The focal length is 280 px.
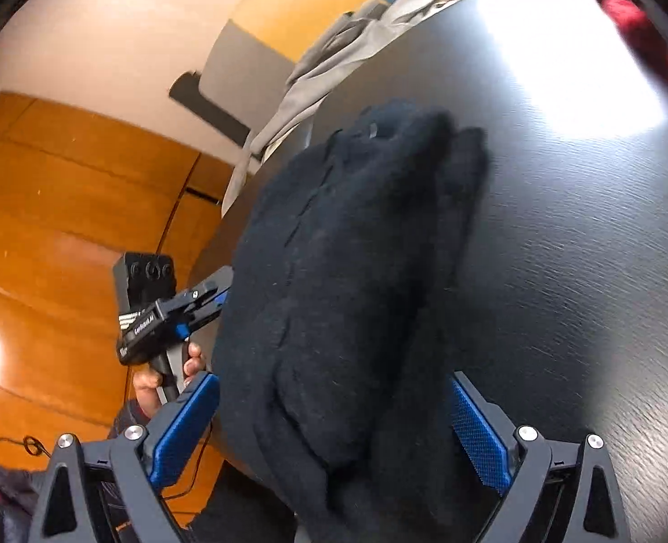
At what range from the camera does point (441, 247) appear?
0.152m

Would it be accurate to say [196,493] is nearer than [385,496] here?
No

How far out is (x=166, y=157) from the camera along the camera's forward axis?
127.1 cm

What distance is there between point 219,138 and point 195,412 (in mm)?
1639

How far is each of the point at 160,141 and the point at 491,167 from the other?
172.3 cm

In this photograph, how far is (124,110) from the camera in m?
1.072

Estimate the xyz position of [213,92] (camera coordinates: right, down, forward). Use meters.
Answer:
(-0.501, -0.773, 0.921)

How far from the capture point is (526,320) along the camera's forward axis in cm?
10.2

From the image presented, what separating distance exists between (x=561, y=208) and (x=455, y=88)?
0.149 m

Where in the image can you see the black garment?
[352,264]

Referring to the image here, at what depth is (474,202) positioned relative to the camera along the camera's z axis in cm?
14.4

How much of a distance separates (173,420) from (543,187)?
7.54 inches

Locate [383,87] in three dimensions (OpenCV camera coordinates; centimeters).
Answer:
(6.0, -22.1, 27.6)

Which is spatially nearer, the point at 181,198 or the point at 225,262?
the point at 225,262

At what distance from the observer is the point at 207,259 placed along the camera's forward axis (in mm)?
744

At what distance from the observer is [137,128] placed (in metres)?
1.179

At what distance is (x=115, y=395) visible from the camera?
80.9 cm

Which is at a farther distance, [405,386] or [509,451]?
[405,386]
